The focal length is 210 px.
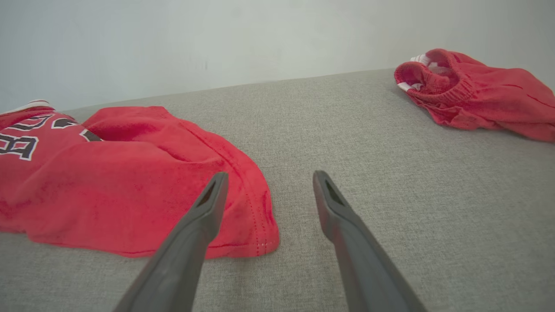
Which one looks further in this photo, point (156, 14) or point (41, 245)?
point (156, 14)

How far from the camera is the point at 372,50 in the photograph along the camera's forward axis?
514mm

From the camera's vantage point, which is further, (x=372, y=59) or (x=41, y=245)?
(x=372, y=59)

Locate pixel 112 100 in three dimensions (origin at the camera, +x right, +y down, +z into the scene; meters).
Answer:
(-0.451, -0.197, 0.571)

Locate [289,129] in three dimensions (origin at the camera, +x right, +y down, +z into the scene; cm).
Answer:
(1.3, -4.8, 24.0)

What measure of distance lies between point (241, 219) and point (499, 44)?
2.510 feet

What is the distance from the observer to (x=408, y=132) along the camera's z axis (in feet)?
0.728

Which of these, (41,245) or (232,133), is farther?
(232,133)

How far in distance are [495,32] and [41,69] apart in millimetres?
1133

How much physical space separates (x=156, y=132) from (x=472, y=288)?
290 mm

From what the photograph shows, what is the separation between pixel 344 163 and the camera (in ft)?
0.636

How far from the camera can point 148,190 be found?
6.08 inches

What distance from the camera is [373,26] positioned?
48.1 cm

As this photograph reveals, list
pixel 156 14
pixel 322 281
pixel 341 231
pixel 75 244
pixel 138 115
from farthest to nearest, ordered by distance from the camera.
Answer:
pixel 156 14 → pixel 138 115 → pixel 75 244 → pixel 322 281 → pixel 341 231

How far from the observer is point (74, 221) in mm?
154

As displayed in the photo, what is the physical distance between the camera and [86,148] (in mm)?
156

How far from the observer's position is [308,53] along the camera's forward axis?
515 millimetres

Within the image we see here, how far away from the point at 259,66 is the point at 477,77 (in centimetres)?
43.7

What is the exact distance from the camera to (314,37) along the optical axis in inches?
19.48

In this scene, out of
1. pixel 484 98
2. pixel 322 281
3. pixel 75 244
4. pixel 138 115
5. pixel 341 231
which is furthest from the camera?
pixel 138 115

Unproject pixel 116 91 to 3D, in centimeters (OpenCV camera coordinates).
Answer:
(-43.0, -21.5, 55.7)

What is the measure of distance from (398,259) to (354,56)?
20.85 inches

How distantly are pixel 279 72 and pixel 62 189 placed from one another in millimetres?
500
